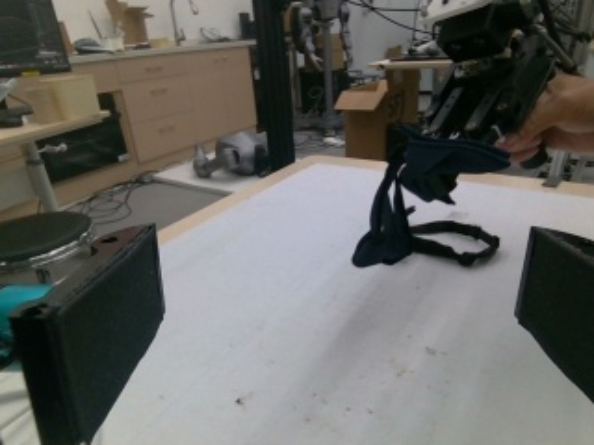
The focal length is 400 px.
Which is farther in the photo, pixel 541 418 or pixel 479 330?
pixel 479 330

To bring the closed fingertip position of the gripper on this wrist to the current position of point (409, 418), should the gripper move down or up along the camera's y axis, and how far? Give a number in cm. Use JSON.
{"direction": "down", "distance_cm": 11.7}

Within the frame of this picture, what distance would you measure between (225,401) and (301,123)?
146.09 inches

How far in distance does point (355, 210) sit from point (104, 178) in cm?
263.1

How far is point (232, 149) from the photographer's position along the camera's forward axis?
2.615 metres

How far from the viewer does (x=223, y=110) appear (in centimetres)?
349.6

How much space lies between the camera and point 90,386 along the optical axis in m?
0.064

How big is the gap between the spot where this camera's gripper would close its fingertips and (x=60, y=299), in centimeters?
7.0

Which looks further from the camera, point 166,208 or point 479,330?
point 166,208

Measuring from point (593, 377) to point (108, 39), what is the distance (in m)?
3.273

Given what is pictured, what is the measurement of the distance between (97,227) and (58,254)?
1242mm

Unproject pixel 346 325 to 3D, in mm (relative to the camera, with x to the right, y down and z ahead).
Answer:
(42, 87, 341)

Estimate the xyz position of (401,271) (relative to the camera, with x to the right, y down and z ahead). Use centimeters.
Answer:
(10.6, 5.0, 40.8)

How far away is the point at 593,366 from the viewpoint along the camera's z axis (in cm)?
7.2

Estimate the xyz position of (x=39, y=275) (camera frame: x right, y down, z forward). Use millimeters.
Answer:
(-732, 151, 1145)

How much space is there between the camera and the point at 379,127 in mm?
2366

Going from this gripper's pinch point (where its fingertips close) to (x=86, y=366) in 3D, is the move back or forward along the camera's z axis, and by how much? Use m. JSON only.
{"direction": "back", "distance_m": 0.050}

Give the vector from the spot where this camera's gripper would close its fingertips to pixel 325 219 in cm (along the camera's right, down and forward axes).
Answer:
(2.8, -1.1, 41.8)

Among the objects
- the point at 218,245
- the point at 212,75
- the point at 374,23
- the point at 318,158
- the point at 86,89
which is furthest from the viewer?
the point at 374,23

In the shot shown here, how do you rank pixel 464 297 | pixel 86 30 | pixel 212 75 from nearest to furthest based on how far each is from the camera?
pixel 464 297
pixel 86 30
pixel 212 75

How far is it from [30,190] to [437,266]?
77.18 inches

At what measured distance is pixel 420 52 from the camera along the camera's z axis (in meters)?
2.184

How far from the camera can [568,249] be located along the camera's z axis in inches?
3.10

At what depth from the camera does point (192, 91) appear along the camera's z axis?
320.9 centimetres

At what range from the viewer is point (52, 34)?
170.6 cm

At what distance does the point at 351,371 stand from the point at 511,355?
119 mm

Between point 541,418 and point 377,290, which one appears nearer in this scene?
point 541,418
